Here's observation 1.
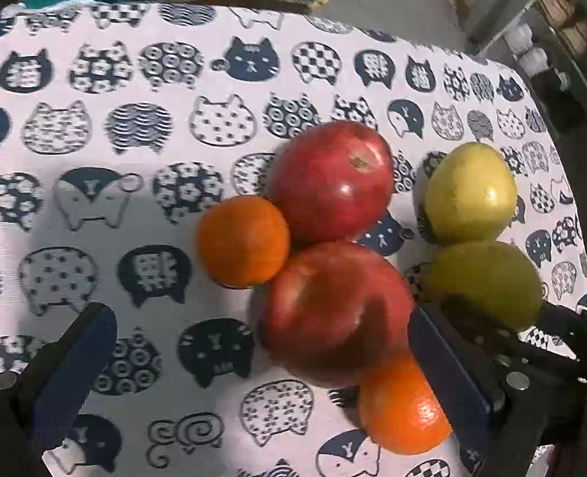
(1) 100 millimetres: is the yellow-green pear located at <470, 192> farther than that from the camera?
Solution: Yes
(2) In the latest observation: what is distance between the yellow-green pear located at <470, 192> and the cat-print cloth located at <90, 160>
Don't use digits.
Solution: Two hundred thirty-five millimetres
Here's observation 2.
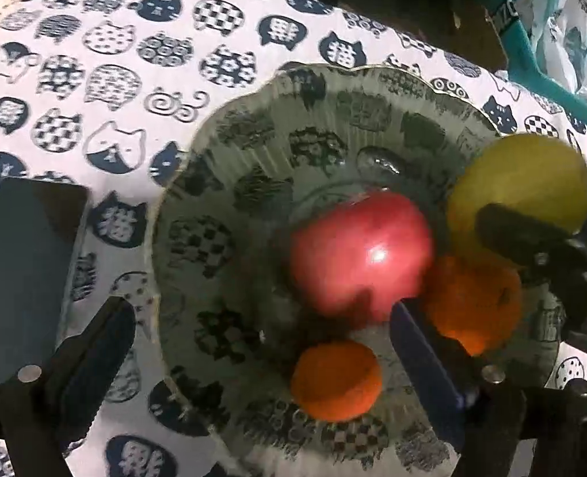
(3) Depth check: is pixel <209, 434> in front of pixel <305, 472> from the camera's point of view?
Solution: No
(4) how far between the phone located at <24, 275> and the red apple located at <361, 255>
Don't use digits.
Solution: One hundred eighty-six millimetres
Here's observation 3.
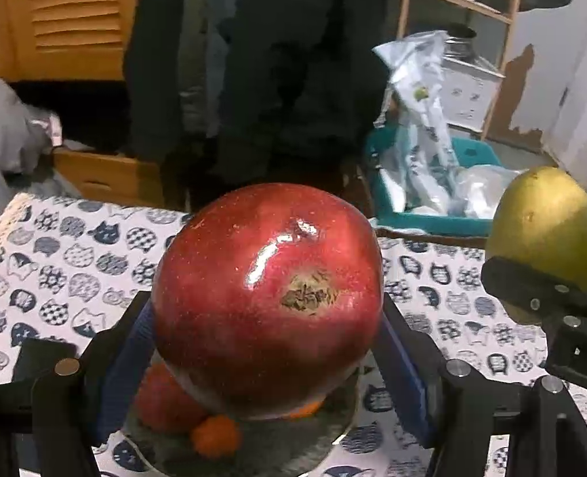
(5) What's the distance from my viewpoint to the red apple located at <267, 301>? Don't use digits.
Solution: Seventy-eight millimetres
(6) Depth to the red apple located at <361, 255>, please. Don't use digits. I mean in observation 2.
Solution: One hundred sixty-one millimetres
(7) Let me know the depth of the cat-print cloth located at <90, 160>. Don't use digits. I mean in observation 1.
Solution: One hundred seventy millimetres
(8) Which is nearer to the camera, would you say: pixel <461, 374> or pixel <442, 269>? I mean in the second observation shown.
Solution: Pixel <461, 374>
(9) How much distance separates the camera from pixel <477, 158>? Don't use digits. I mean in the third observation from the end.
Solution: Two hundred sixteen millimetres
